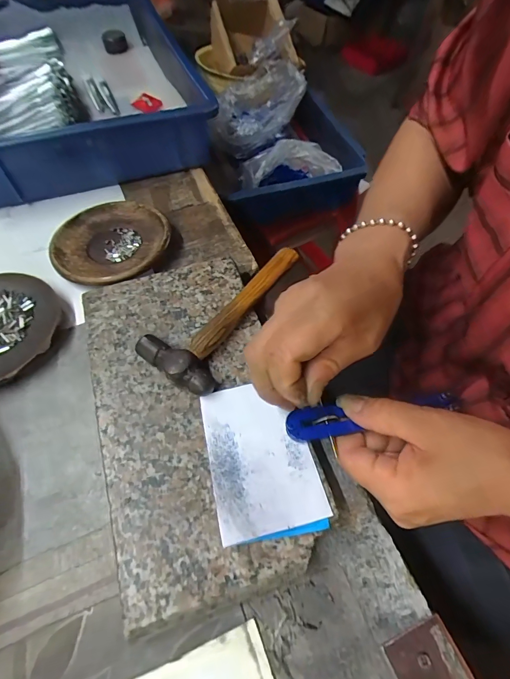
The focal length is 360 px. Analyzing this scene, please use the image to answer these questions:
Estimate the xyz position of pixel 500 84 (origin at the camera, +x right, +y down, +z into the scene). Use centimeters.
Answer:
(13.8, -14.3, 20.0)

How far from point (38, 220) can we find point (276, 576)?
42.4 centimetres

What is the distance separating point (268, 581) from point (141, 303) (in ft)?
0.714

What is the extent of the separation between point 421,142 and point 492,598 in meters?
0.398

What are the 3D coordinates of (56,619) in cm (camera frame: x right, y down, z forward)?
(-11.6, 16.3, 20.6)

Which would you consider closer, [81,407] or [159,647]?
[159,647]

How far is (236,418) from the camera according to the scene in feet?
0.789

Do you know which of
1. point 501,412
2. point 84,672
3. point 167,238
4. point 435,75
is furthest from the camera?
point 167,238

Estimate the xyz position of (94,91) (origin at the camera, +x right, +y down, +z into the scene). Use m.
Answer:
(-0.246, -0.379, 0.546)

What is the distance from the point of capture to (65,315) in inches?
12.67

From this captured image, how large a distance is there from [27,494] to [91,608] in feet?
0.284

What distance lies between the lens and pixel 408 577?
0.698 ft

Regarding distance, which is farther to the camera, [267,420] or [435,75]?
[435,75]

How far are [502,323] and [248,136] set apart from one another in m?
0.527

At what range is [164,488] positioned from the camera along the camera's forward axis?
0.220 metres

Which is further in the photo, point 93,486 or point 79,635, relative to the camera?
point 93,486

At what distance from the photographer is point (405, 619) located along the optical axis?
7.94 inches

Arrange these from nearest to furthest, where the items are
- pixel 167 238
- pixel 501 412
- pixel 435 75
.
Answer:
pixel 501 412, pixel 435 75, pixel 167 238

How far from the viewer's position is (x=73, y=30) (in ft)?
2.011

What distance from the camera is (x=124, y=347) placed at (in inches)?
10.82

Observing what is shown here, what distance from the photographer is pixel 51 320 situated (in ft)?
1.021

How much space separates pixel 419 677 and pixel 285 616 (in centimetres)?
7.4

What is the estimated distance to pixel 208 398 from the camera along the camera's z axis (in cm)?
24.4
